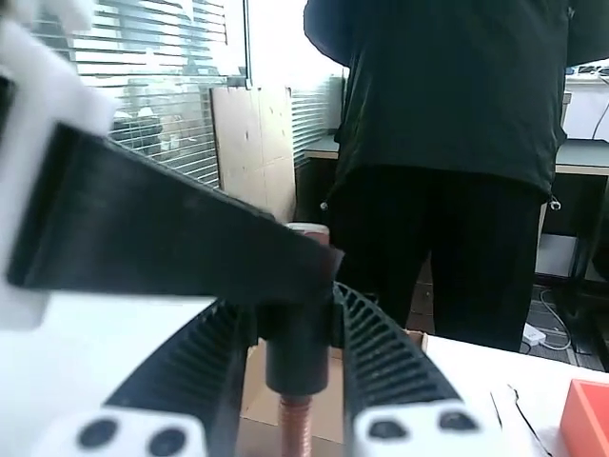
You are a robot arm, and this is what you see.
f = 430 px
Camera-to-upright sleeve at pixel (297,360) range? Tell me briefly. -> Somewhere near 13.0 cm.
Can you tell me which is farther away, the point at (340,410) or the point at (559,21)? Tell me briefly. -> Probably the point at (559,21).
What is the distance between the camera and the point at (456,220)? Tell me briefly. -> That's 80.7 cm.
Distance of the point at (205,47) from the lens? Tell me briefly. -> Roughly 111.2 cm from the viewpoint.
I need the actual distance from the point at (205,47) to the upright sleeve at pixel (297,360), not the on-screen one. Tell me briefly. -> 114.0 cm or so.
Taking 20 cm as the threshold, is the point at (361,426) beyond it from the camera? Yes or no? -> No
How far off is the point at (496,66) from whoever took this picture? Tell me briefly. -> About 69.1 cm.
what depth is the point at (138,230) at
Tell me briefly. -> 7.0 cm from the camera.
